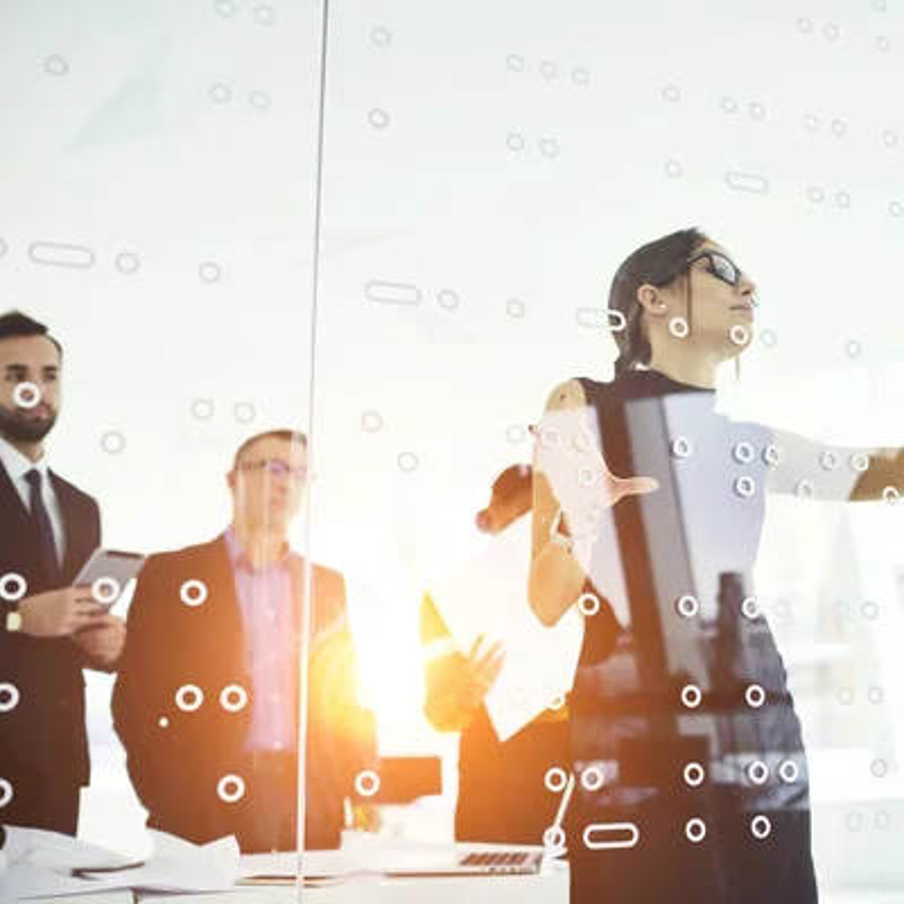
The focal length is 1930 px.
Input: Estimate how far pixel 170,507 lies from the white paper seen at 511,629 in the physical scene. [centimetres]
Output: 62 centimetres.
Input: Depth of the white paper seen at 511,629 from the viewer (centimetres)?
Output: 339 centimetres.
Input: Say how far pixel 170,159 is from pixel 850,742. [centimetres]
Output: 161 centimetres.
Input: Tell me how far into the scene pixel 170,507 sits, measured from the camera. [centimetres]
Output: 320 centimetres.
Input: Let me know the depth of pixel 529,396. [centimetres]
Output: 348 centimetres.
